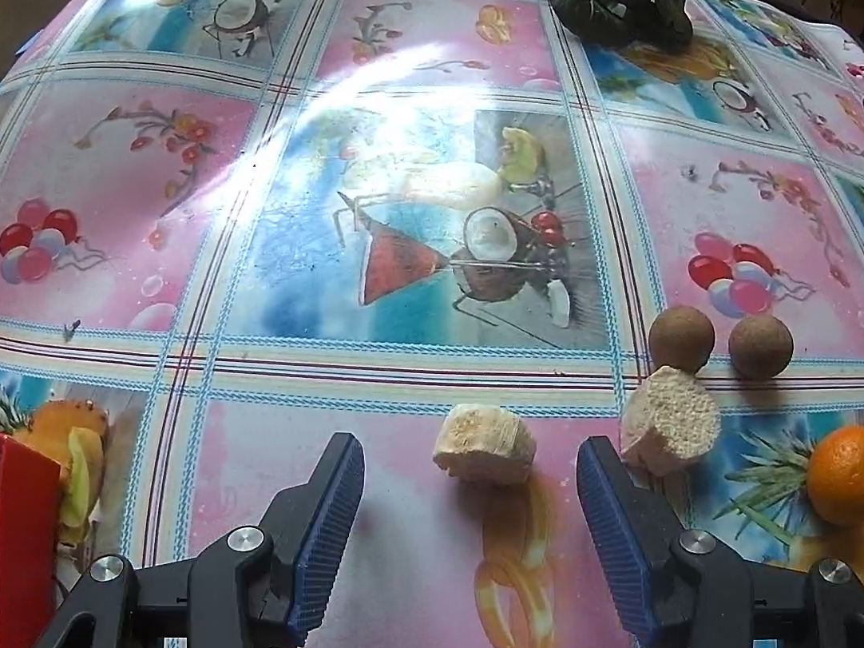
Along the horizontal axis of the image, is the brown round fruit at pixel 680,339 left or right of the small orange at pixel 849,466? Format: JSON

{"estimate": "left"}

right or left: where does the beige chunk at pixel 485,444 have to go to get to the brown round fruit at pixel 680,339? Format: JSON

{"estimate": "right"}

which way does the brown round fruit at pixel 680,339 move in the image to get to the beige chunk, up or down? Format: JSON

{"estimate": "down"}

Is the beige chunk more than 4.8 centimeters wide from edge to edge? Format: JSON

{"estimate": false}

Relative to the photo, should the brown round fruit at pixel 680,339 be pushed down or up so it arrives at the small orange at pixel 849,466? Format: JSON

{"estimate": "down"}

